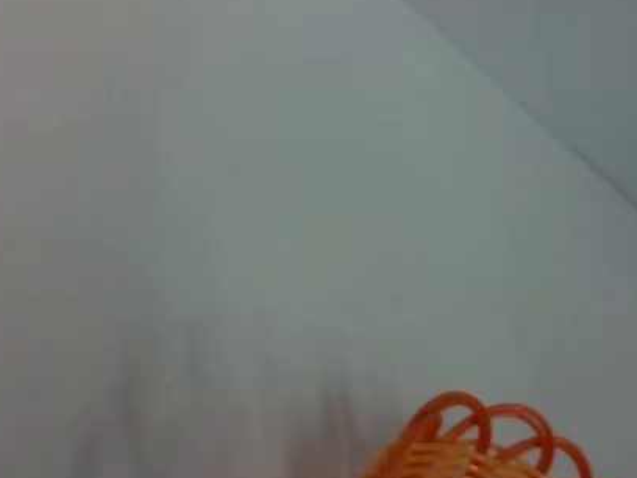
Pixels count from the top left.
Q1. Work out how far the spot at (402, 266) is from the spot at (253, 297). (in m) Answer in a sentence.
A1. From the spot at (402, 266) to the spot at (253, 297) it is 0.095 meters.

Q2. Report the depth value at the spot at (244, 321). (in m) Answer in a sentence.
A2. The spot at (244, 321) sits 0.256 meters from the camera.

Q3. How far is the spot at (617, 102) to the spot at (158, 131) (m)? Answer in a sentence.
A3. Taking depth into account, the spot at (617, 102) and the spot at (158, 131) are 0.363 meters apart.

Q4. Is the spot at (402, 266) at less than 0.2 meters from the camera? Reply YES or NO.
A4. NO

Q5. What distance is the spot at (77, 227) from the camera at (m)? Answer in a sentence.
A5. The spot at (77, 227) sits 0.221 meters from the camera.

